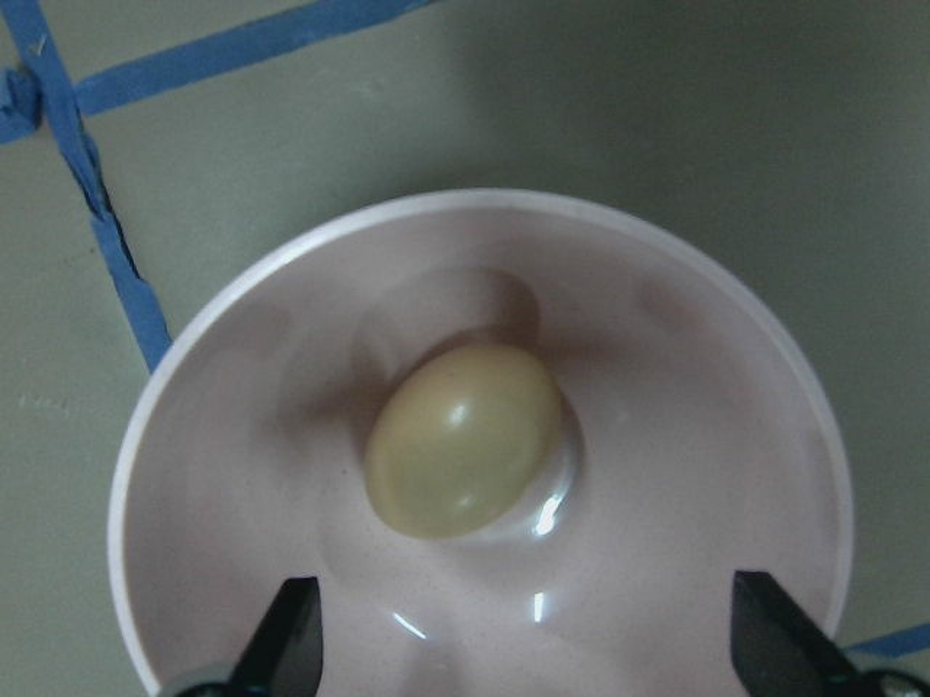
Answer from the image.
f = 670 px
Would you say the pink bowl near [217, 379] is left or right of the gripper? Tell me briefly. The pink bowl is positioned to the gripper's left.
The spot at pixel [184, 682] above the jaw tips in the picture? No.
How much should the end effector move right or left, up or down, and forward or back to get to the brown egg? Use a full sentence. The hand-frame displacement from the fingertips to the brown egg is 14 millimetres to the left, 35 millimetres up and 7 millimetres forward.
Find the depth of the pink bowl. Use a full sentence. The z-distance from the camera to the pink bowl is 143 millimetres.
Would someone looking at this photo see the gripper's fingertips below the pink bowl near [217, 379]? Yes.
